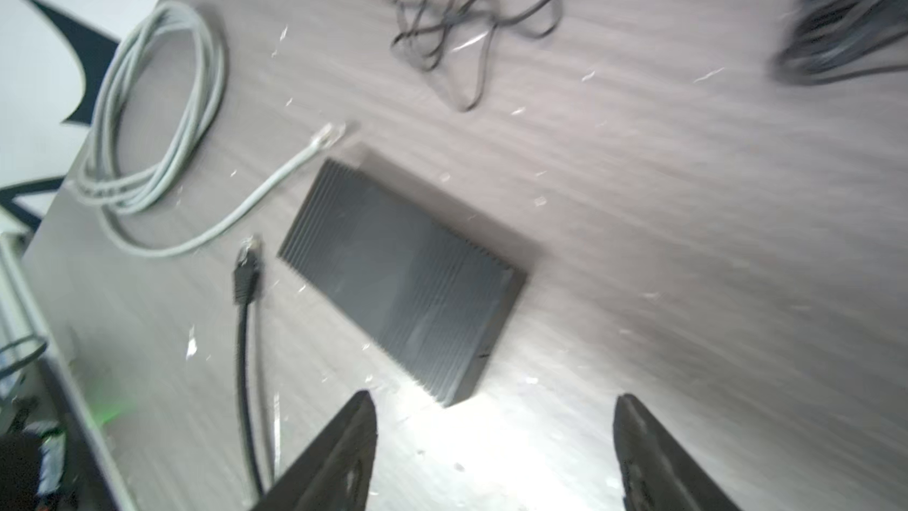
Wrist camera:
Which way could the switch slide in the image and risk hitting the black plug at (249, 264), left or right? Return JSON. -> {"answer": "left"}
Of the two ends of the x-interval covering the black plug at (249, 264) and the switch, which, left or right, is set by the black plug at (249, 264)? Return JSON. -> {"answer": "left"}
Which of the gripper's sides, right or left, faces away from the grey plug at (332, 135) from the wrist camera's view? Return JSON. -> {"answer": "right"}
